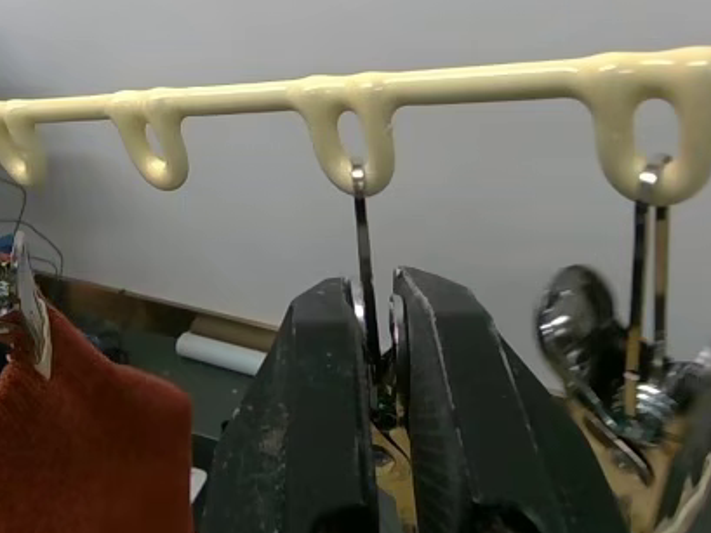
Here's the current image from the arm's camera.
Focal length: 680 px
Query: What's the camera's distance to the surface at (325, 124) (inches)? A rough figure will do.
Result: 5
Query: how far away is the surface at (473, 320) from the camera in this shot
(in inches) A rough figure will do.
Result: 3
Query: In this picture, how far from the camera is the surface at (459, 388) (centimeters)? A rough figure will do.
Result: 7
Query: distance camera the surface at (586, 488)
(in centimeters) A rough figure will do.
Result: 7
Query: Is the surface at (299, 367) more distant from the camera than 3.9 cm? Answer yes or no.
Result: Yes.
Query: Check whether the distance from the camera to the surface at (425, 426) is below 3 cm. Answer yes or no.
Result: No.
